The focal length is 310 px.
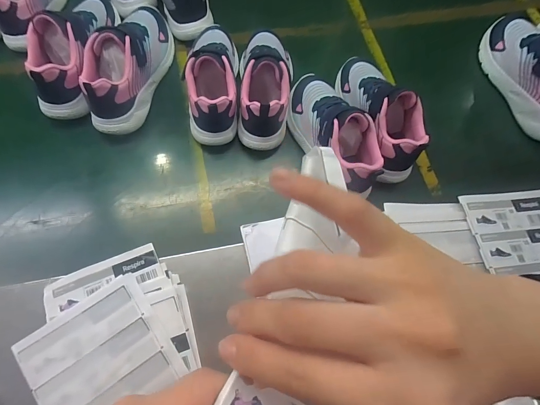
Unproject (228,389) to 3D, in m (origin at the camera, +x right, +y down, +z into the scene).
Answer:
(-0.020, 0.086, 0.139)

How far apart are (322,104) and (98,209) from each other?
36.5cm

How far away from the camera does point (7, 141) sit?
0.420m

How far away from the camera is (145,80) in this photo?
1.490 ft

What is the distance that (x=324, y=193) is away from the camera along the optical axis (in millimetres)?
129

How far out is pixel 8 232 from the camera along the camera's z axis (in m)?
0.384

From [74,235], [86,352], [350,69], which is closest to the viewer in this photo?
[86,352]

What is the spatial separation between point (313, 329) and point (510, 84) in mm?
636

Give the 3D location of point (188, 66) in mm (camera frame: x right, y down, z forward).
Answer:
(-115, -192, 422)

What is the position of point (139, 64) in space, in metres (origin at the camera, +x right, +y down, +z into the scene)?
(-0.193, -0.204, 0.433)

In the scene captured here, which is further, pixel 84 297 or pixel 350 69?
pixel 350 69

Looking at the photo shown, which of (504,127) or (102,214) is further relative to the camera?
(504,127)

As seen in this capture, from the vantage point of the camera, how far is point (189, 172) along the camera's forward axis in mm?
465

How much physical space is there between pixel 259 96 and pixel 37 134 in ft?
1.130

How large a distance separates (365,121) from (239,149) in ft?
0.621

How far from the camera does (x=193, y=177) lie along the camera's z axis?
1.518 feet

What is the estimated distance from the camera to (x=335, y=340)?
0.117 meters

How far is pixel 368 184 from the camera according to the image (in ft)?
1.391

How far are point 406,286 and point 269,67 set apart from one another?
39.4 cm

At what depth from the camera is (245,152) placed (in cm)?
48.9

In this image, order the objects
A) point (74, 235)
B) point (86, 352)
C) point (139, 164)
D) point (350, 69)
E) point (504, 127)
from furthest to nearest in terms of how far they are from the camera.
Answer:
point (504, 127), point (350, 69), point (139, 164), point (74, 235), point (86, 352)

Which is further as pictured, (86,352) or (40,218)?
(40,218)

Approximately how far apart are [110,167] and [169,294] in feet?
0.739
